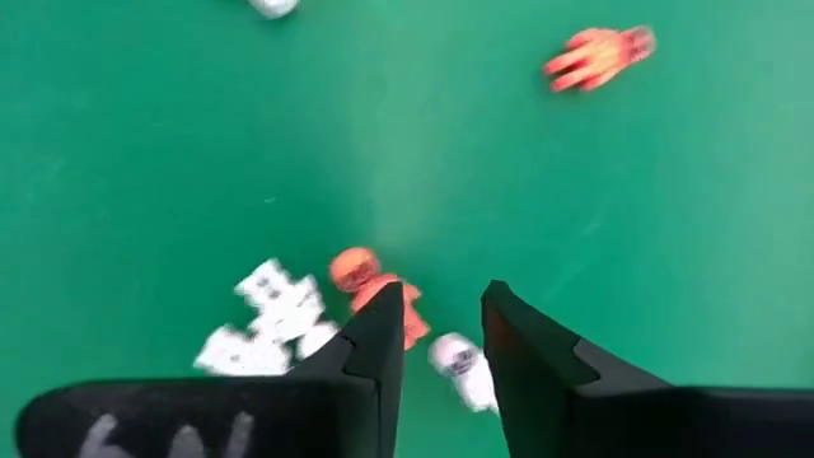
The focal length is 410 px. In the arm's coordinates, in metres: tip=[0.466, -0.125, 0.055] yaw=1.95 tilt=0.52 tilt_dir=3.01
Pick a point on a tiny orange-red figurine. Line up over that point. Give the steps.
Tiny orange-red figurine: pixel (363, 276)
Spot straight below the gripper: (412, 292)
Offset right in the image: about -0.017 m
Offset up in the image: about 0.006 m
Image right, in the arm's axes = (cos(yaw), sin(yaw)) = (cos(1.95), sin(1.95)) = (-0.370, 0.929)
Image up, in the arm's axes = (-sin(yaw), cos(yaw)) = (-0.929, -0.370)
Move = offset right * image right + offset up * image up = -0.017 * (-0.370, 0.929) + 0.006 * (-0.929, -0.370) = (0.001, -0.018) m
Goal = tip + move = (0.466, -0.125) + (0.001, -0.018) = (0.467, -0.143) m
Distance to move = sqrt(0.001^2 + (-0.018)^2) = 0.018 m
Lined up to begin with (within 0.02 m)? 0.018 < 0.02, so yes
